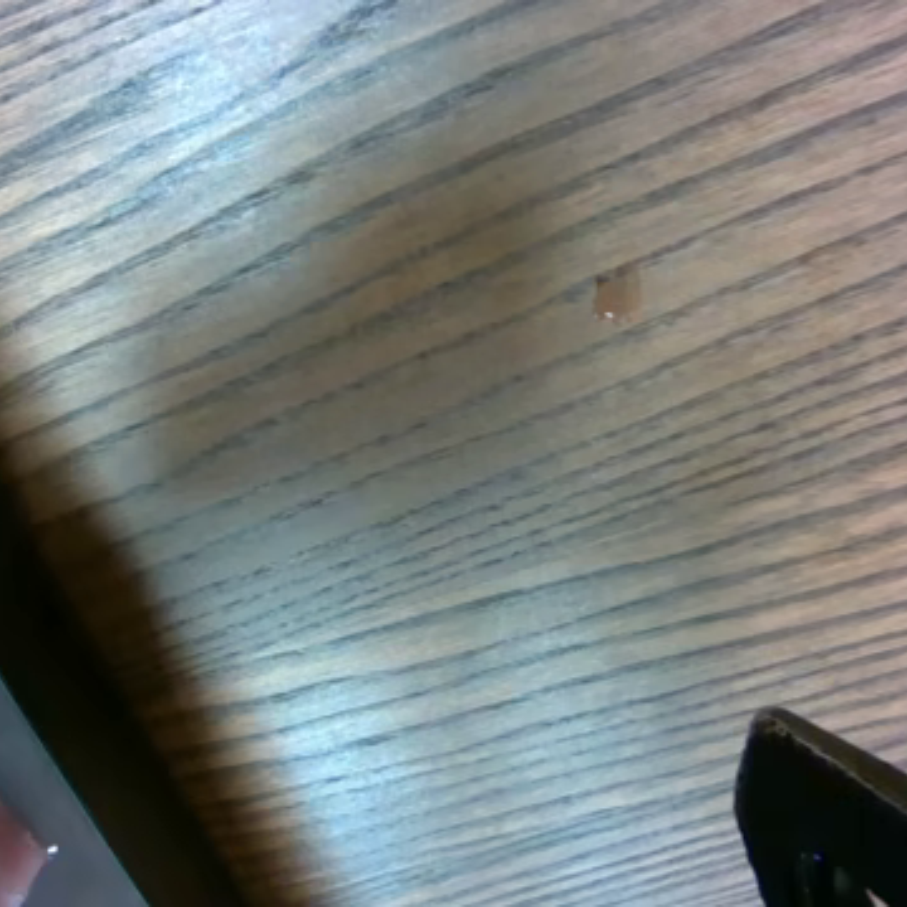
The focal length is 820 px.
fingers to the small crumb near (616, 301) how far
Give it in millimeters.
About 103mm from the small crumb near (616, 301).
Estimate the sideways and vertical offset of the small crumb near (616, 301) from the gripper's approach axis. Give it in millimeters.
The gripper should go 52mm right and 32mm up.
